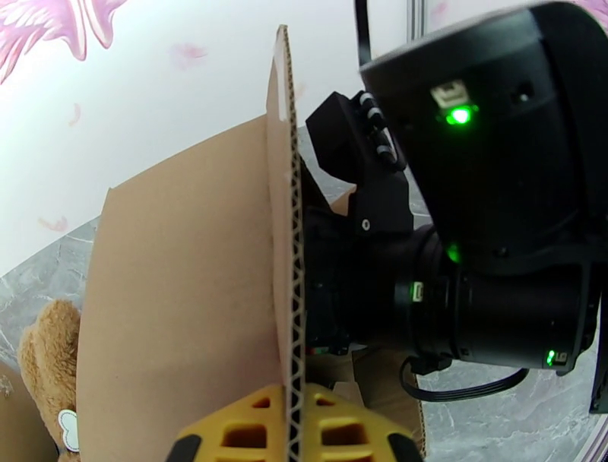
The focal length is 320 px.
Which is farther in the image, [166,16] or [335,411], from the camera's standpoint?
[166,16]

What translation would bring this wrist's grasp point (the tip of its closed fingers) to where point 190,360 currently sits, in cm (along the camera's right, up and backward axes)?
(-4.9, -0.5, -3.5)

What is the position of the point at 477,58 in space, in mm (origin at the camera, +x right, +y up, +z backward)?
(34, 34, -45)

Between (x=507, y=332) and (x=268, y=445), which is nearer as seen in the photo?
(x=268, y=445)

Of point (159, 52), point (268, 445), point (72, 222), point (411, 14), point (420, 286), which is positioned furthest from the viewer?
point (411, 14)

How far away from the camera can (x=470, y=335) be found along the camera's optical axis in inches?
3.75

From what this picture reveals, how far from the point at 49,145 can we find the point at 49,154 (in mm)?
16

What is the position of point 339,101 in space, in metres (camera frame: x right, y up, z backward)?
(0.024, 0.080, -0.175)

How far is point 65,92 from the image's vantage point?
13.05 inches

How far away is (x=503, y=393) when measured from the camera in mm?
242

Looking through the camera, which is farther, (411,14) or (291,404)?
(411,14)

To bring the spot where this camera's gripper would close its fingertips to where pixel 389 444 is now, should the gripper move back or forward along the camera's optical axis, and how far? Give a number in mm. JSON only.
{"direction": "back", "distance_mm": 34}

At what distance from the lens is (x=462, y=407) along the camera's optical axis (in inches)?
9.65

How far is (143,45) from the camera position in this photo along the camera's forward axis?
356 millimetres

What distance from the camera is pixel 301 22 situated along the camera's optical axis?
450mm

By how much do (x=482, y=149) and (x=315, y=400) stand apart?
74 mm

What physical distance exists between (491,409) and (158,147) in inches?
23.02

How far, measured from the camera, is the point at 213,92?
1.530 ft

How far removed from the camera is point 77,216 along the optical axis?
46.4 centimetres

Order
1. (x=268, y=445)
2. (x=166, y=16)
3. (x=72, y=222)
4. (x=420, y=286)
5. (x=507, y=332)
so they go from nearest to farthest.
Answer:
(x=268, y=445)
(x=507, y=332)
(x=420, y=286)
(x=166, y=16)
(x=72, y=222)

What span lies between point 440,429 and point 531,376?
0.12m

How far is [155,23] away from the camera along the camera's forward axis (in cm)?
34.3

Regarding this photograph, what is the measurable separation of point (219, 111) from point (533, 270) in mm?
517

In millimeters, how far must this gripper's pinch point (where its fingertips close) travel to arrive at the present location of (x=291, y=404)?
27

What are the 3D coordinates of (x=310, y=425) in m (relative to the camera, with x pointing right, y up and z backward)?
(0.003, -0.044, -0.066)

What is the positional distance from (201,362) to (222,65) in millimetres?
462

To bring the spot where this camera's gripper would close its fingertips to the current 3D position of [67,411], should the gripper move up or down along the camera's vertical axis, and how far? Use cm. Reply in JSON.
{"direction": "down", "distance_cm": 8.8}
